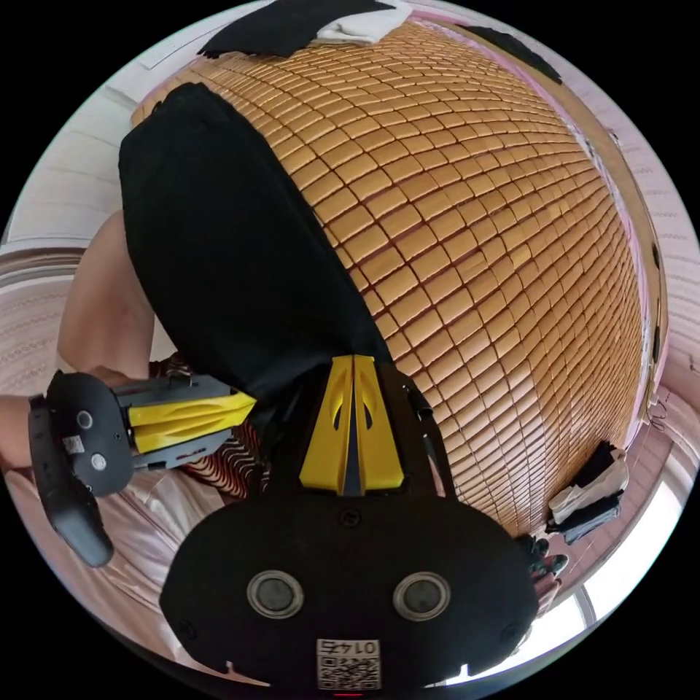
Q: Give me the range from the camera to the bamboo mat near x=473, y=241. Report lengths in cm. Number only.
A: 18
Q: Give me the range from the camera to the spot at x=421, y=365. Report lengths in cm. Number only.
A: 22
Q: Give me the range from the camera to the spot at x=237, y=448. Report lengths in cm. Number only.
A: 33
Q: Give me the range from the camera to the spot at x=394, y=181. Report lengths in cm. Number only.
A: 17
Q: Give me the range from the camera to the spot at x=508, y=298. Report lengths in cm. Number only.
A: 20
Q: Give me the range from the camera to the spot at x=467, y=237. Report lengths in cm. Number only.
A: 18
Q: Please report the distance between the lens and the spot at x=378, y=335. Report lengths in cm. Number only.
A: 20
